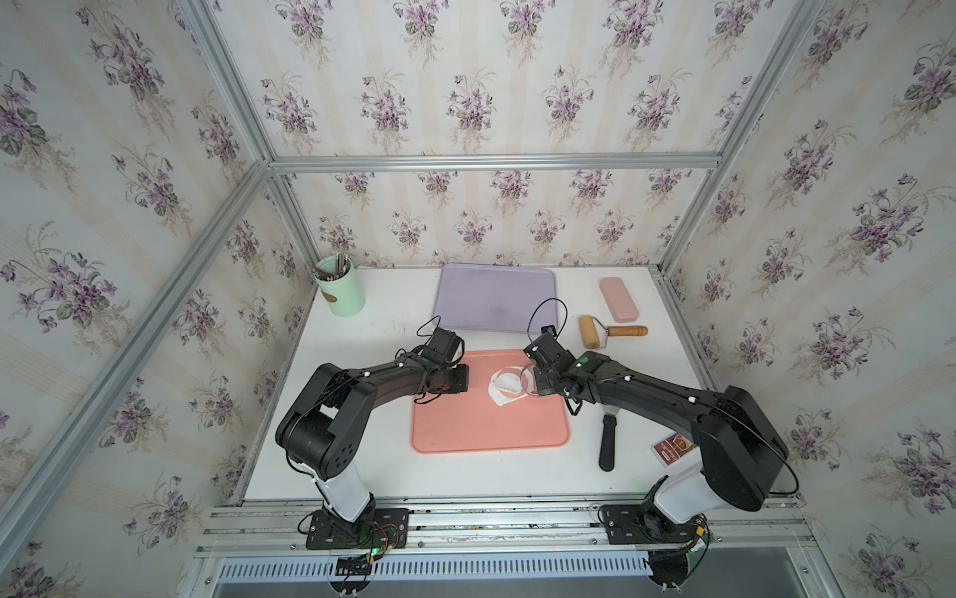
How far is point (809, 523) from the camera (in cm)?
75.0
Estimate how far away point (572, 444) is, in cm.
86.1
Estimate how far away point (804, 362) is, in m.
0.77
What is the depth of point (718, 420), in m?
0.45
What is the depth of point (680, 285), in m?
1.21
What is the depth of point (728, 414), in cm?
45.5
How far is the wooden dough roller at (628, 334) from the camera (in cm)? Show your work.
Edge pixels: (608, 335), (648, 334)
Physical size ≈ 11.3 cm
Size in pixels = √((648 - 608)² + (335 - 334)²) = 40 px
Focal length ≈ 360 px
Distance from the camera = focal length × physical size / size in pixels = 360 × 11.3 / 40 = 101.7 cm
